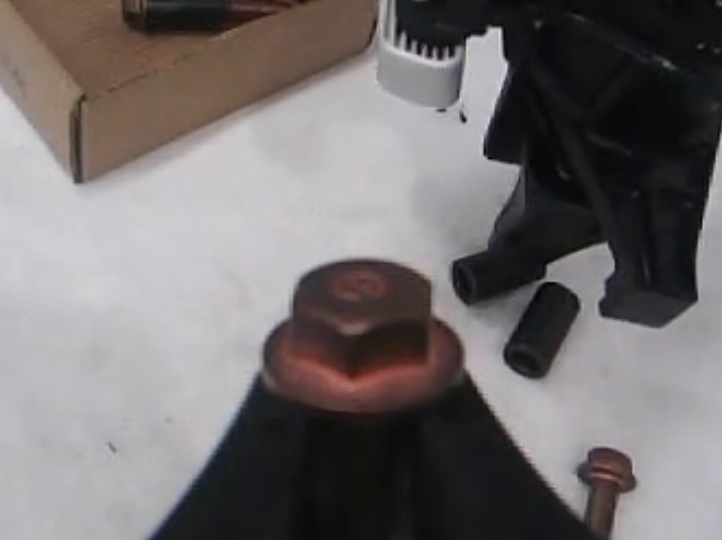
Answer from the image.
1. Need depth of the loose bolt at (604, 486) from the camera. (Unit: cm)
38.8 centimetres.
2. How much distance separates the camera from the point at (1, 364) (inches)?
14.7 inches.
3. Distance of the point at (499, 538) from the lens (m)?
0.084 metres.
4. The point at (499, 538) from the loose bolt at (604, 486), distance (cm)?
31.7 centimetres.
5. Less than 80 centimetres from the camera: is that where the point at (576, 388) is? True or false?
True.
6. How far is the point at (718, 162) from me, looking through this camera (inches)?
19.1 inches.
